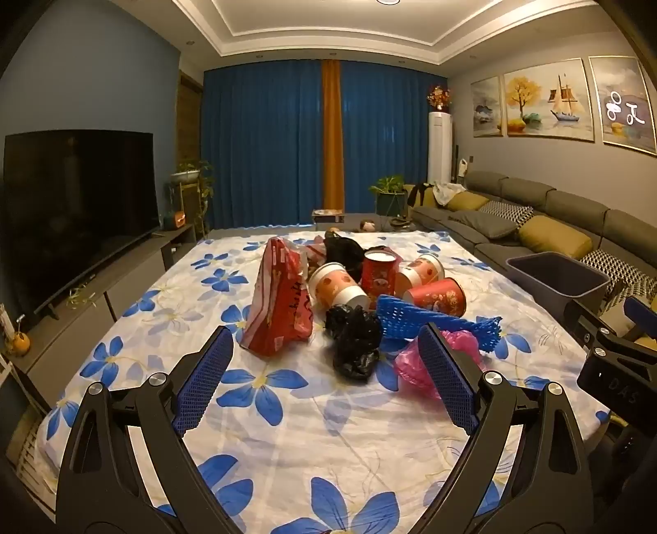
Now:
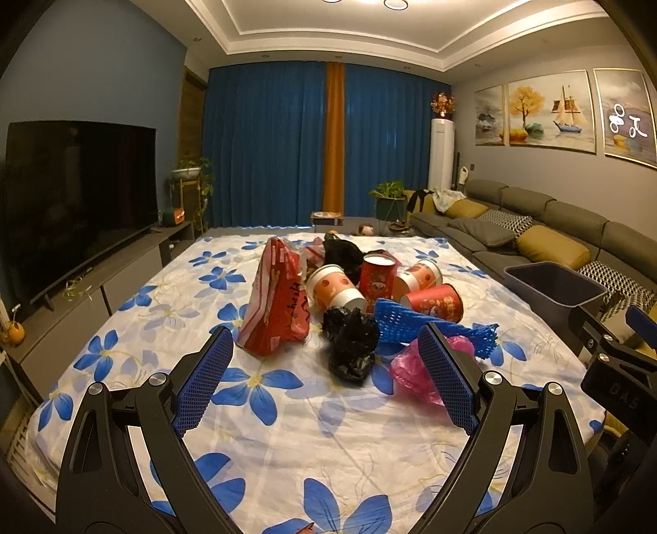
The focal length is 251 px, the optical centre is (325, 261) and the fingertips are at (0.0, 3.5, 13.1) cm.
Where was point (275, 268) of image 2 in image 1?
[276, 269]
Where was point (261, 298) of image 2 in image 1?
[264, 299]
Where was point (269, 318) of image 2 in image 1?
[272, 318]
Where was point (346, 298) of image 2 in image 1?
[349, 295]
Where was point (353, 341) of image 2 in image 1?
[357, 339]
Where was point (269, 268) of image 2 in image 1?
[270, 269]
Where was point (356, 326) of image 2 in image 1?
[359, 324]
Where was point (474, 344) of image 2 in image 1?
[478, 337]
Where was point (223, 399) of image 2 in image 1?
[229, 401]
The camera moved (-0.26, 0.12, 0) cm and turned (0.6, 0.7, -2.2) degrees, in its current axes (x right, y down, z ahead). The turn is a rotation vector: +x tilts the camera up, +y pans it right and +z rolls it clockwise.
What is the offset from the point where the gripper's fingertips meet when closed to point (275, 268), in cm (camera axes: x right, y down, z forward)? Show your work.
In image 1: (276, 269)
Lens distortion: small
Without the rotation = (276, 269) rotated by (-0.6, -0.7, 2.2) degrees = (272, 270)
Disparity in x = 272 - 275 = -3 px, too small to triangulate
Depth ≈ 31.3 cm
Right of the camera = (x - centre x) * depth / focal length = (275 - 325) * 31.3 / 251 = -6.2 cm
Down from the camera = (y - centre y) * depth / focal length = (268 - 261) * 31.3 / 251 = 0.9 cm
From the fingertips = (right, down, depth) - fingertips = (-6.2, 0.9, 31.3) - (0.0, 3.5, 13.1) = (-6.2, -2.6, 18.2) cm
Between the fingers? no
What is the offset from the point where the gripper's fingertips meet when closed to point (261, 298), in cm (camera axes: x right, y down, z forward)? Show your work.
In image 1: (264, 299)
Lens distortion: small
Without the rotation = (264, 299) rotated by (-0.6, -0.7, 2.2) degrees = (259, 299)
Disparity in x = 259 - 261 = -2 px, too small to triangulate
Depth ≈ 31.2 cm
Right of the camera ≈ -8.2 cm
Down from the camera ≈ 4.8 cm
From the fingertips = (right, down, depth) - fingertips = (-8.2, 4.8, 31.2) - (0.0, 3.5, 13.1) = (-8.2, 1.3, 18.1) cm
Between the fingers? no
